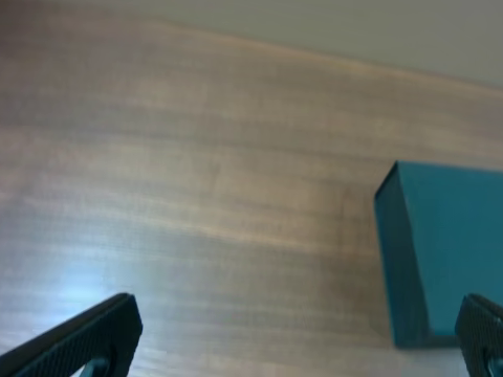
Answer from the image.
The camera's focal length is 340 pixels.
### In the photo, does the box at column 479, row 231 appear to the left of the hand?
no

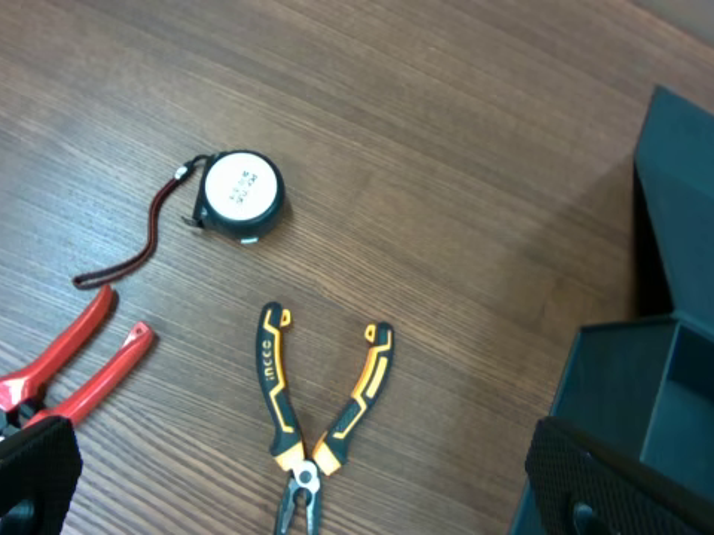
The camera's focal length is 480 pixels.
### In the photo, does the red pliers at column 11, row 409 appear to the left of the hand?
yes

